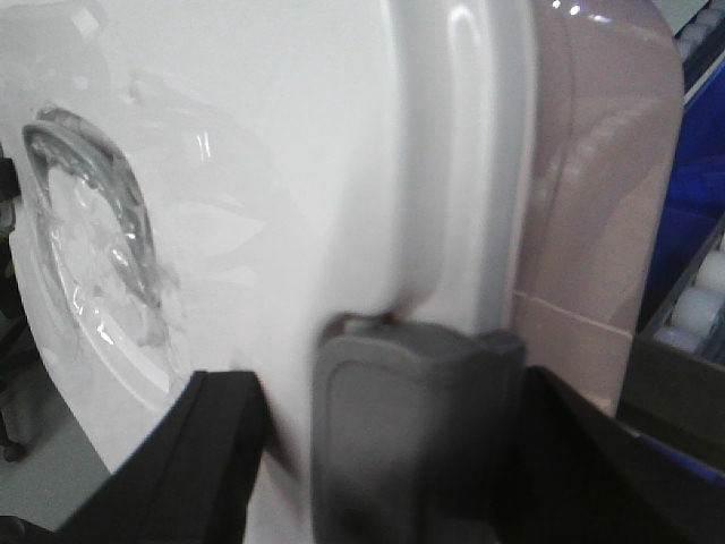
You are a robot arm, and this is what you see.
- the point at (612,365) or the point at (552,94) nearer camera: The point at (552,94)
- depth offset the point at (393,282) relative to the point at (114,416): -6.3 in
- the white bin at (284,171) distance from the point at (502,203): 1.5 in
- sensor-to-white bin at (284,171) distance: 3.9 in
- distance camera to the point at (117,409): 9.4 in
